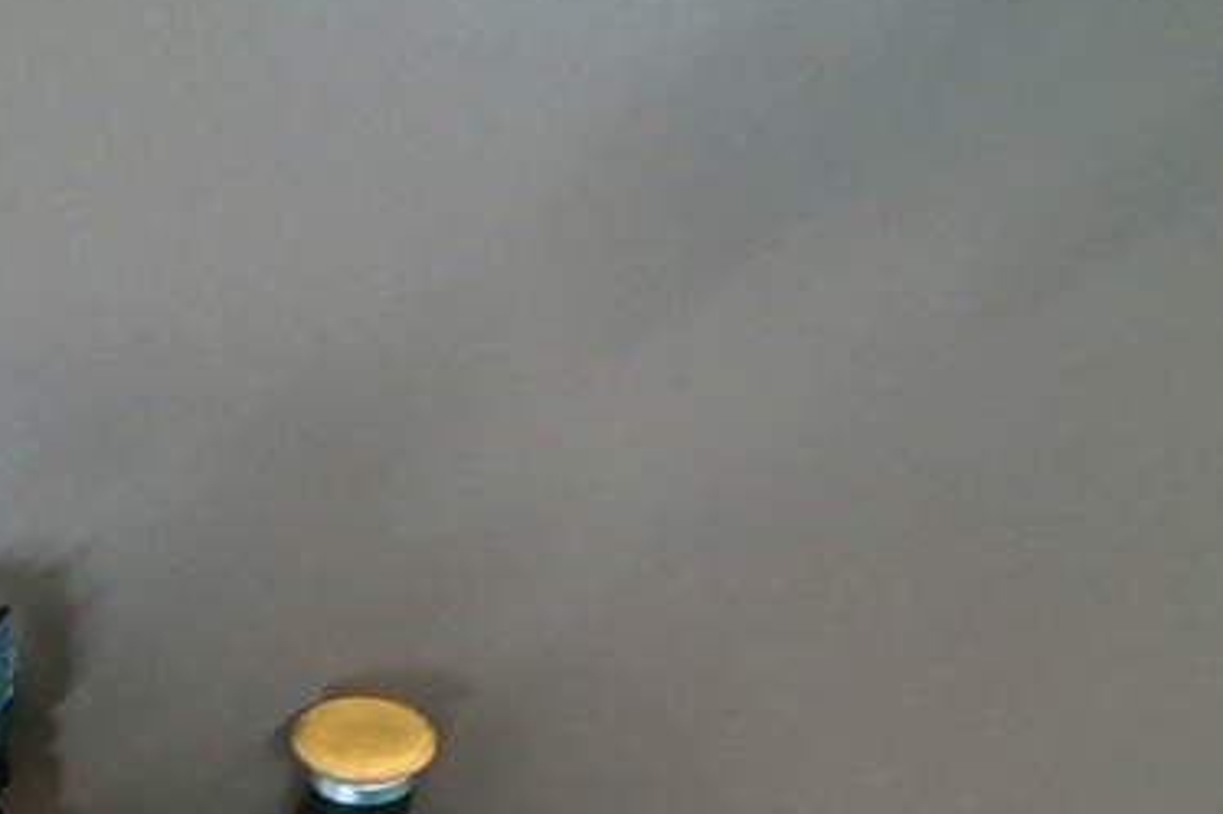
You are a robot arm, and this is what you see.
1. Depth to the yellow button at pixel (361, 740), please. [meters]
around 0.338 m
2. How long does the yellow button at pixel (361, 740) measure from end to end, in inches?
around 1.5 in
